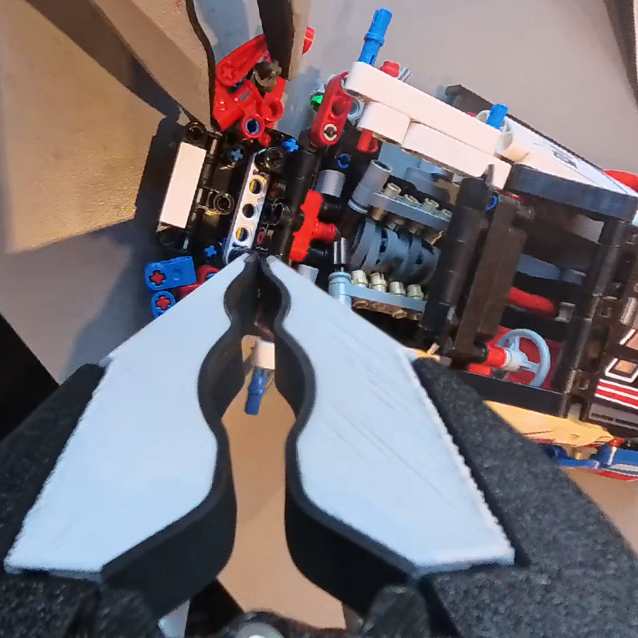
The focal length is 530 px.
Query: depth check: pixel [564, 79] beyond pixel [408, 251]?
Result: Yes
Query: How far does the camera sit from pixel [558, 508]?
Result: ~75 millimeters
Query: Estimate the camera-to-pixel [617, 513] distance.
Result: ~322 millimeters
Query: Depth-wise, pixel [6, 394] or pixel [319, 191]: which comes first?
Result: Pixel [319, 191]
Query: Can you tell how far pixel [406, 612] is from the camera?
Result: ~60 millimeters
